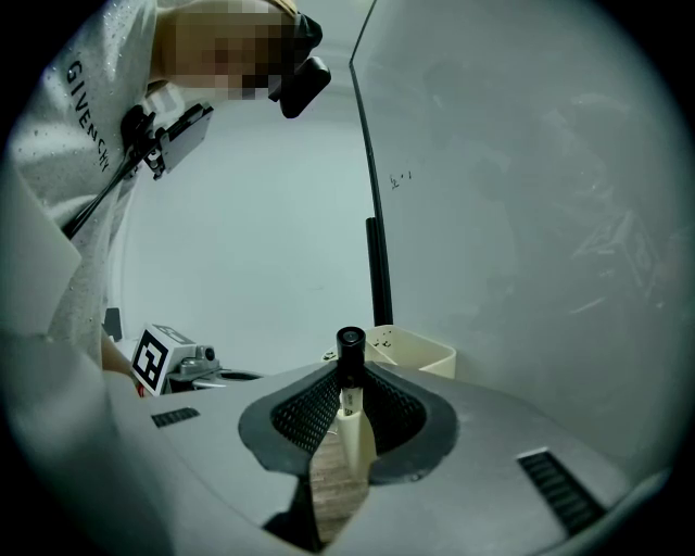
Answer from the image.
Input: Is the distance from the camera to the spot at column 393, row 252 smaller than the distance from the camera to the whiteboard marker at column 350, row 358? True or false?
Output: false
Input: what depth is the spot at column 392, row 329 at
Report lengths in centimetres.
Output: 20.7 cm
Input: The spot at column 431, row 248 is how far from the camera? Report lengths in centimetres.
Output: 14.3 cm
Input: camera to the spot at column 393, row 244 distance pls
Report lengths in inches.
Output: 8.1 in
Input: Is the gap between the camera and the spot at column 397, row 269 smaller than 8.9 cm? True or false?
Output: false
